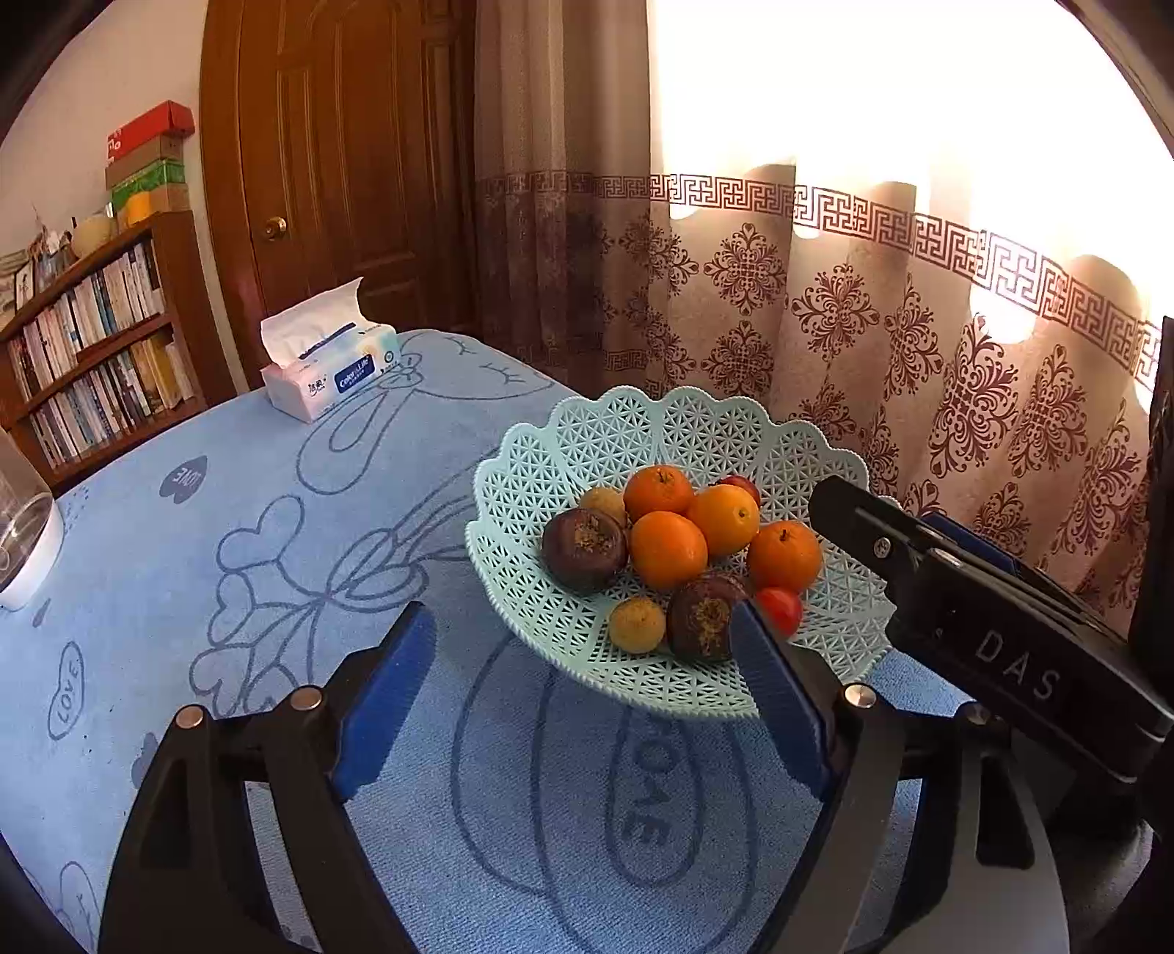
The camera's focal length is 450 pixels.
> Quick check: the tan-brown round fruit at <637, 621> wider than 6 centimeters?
nope
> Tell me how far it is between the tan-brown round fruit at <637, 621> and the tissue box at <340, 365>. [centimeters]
about 36.2 centimeters
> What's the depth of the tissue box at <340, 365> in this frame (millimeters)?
about 376 millimeters
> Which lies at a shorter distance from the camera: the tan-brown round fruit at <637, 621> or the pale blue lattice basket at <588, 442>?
the tan-brown round fruit
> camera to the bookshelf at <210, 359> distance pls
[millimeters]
about 898 millimeters
